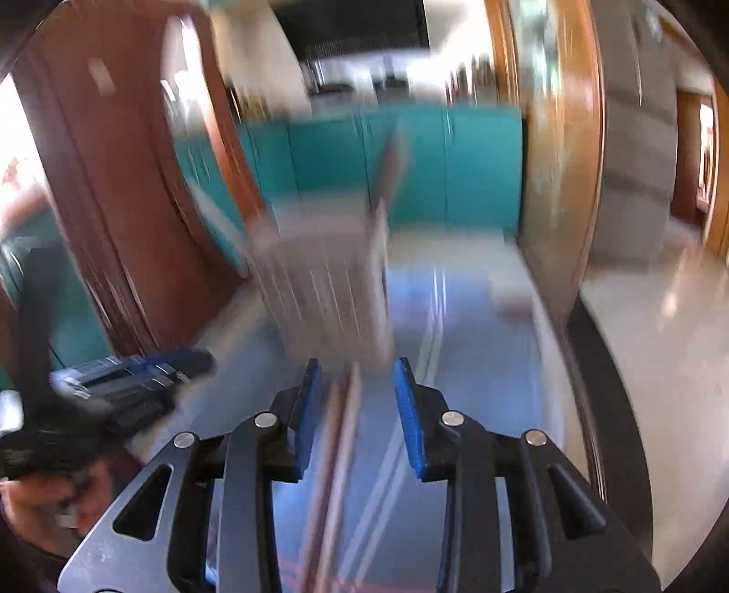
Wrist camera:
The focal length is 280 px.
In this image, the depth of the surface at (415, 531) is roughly 15.7 cm.
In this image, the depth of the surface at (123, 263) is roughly 20.1 cm.
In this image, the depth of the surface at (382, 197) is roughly 19.3 cm.
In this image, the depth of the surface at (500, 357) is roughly 27.4 cm.
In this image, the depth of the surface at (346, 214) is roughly 28.8 cm.
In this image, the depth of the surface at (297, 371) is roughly 32.6 cm.
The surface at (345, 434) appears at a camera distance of 24.6 cm.
